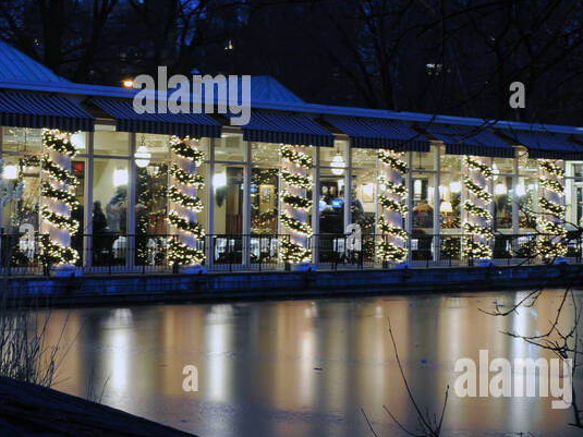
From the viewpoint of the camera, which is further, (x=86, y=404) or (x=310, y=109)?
(x=310, y=109)

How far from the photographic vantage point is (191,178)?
3099cm

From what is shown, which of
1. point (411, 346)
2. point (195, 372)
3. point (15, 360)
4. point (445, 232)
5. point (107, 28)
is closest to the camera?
point (15, 360)

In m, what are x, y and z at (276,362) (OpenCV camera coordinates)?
(-0.19, 1.70, 16.47)

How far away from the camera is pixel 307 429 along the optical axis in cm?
1126

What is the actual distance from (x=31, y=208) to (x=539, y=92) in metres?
26.3

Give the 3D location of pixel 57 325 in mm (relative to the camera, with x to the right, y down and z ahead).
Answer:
(-3488, 1594, 20441)

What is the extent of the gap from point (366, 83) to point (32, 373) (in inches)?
1661

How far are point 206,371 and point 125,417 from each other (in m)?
11.3

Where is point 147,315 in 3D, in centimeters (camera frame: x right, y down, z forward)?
(-244, 165, 2341)

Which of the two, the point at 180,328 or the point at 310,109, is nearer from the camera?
the point at 180,328

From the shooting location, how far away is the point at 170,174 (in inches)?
1232

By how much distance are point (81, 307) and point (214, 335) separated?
5.34 metres

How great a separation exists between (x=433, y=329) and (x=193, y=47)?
22.7m

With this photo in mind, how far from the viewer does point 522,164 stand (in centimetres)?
4176

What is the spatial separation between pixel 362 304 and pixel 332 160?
921 centimetres

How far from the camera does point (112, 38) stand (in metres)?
46.8

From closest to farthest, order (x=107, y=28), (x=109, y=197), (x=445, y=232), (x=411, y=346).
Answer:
1. (x=411, y=346)
2. (x=109, y=197)
3. (x=445, y=232)
4. (x=107, y=28)

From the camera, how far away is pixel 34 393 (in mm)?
4011

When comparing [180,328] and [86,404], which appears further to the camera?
[180,328]

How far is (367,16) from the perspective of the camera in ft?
11.7

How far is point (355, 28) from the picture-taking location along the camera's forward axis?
145ft

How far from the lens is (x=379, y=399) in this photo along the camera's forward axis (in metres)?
13.2
